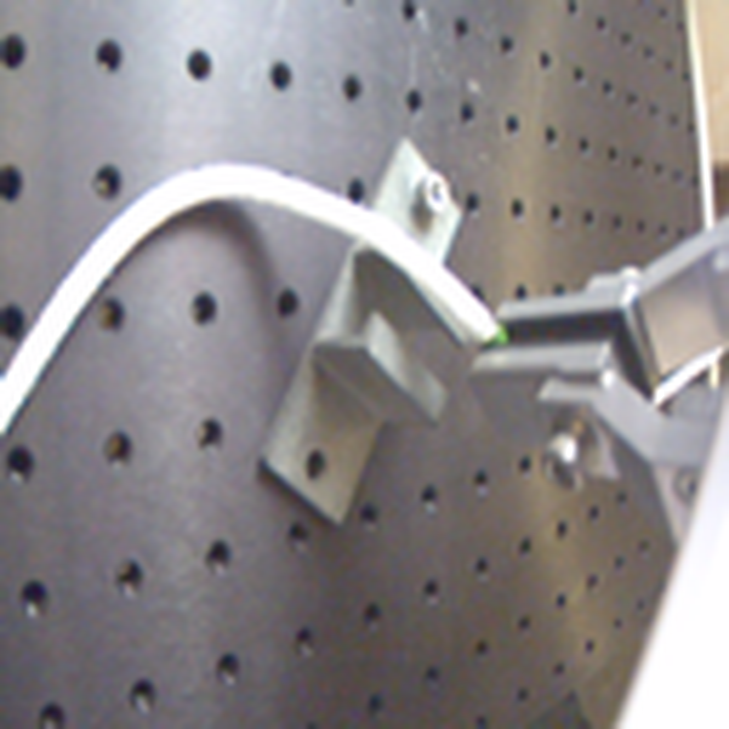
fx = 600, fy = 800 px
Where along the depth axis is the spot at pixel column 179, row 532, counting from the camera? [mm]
149 millimetres.
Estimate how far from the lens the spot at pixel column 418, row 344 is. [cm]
20 centimetres.
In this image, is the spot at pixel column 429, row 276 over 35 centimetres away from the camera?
No.
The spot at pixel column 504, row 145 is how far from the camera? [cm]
22 centimetres.
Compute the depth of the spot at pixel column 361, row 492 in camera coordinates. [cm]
18 centimetres.
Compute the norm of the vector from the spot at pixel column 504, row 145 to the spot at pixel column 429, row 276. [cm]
9 centimetres.
